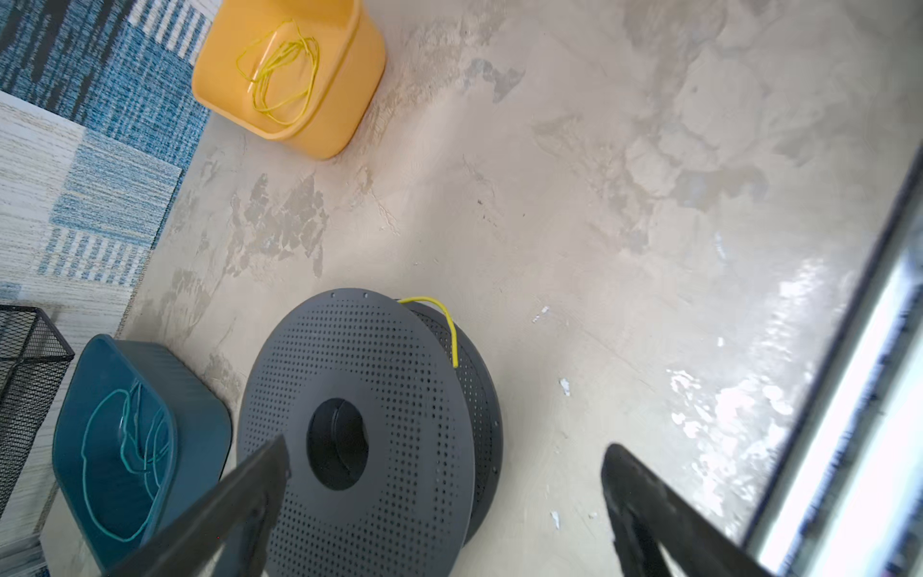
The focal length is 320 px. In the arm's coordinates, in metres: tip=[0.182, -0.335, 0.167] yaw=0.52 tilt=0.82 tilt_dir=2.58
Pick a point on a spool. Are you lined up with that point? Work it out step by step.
Spool: pixel (359, 399)
Where the gripper would land, going straight down: (536, 403)
Offset right in the image ~ -0.105 m
Offset up in the image ~ 0.005 m
Image right, in the arm's axes = (cos(yaw), sin(yaw)) = (cos(0.52), sin(0.52)) = (0.868, 0.497)
Image up, in the arm's axes = (-sin(yaw), cos(yaw)) = (-0.497, 0.868)
Move = offset right * image right + offset up * image up = -0.105 * (0.868, 0.497) + 0.005 * (-0.497, 0.868) = (-0.094, -0.048) m
Target = tip + move = (0.182, -0.335) + (-0.094, -0.048) = (0.088, -0.383) m
Length of the move = sqrt((-0.094)**2 + (-0.048)**2) = 0.106 m
Lined up (within 0.02 m)? 0.106 >= 0.02, so no
